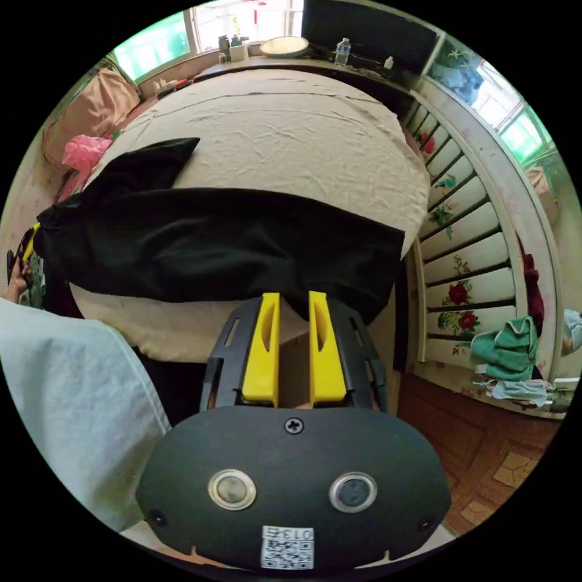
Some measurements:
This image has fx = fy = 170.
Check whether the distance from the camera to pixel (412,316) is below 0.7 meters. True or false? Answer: false
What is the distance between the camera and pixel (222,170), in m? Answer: 0.268
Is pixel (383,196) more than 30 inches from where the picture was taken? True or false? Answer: false
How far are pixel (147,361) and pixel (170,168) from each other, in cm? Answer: 39.4
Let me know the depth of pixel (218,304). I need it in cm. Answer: 24.1
